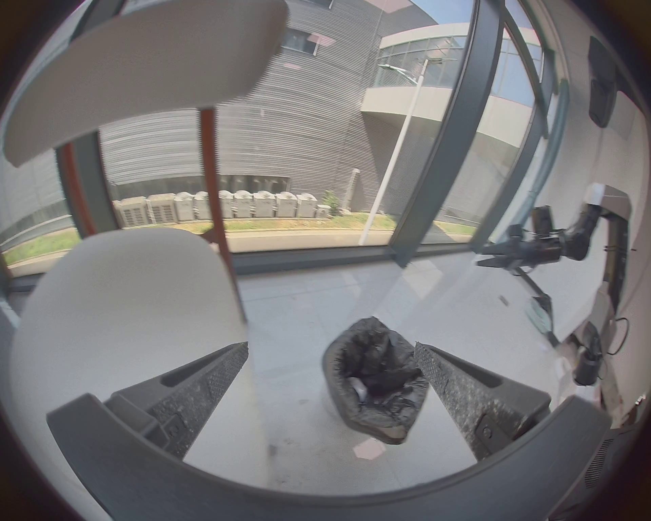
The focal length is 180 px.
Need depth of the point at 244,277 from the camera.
roughly 0.729 m

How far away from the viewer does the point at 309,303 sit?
roughly 0.715 m

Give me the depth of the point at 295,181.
roughly 0.674 m

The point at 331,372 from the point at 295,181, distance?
roughly 0.663 m

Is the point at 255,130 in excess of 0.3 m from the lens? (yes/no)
yes

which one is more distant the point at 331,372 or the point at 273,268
the point at 273,268

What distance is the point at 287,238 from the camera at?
roughly 0.841 m

